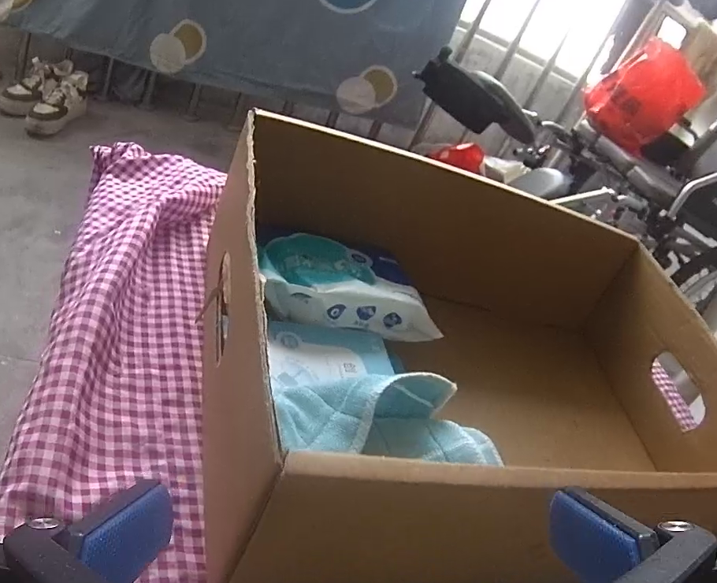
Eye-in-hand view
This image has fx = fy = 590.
[request] Need to know if pixel [47, 272] is further from the camera than pixel [462, 174].
1. No
2. Yes
[reply] 2
[request] Please determine whether pixel [674, 577] is closer to the camera than pixel [202, 568].
1. Yes
2. No
[reply] 1
[request] i need the depth for pixel [450, 241]
1. 0.12 m
2. 0.23 m
3. 0.45 m
[reply] 3
[request] depth of pixel [172, 17]
1. 1.45 m
2. 0.22 m
3. 0.41 m
4. 0.77 m
[reply] 1
[request] What's the as-the-crow-flies distance from pixel [156, 93] to pixel [202, 568]?
1. 0.92 m
2. 3.00 m
3. 0.51 m
4. 1.66 m
[reply] 4
[request] What's the distance from my viewpoint to pixel [156, 93]?
1. 1.63 m
2. 0.96 m
[reply] 1
[request] Tell me how far it is between pixel [172, 17] and pixel [674, 577].
1. 2.50 m
2. 1.69 m
3. 3.70 m
4. 1.14 m
[reply] 2
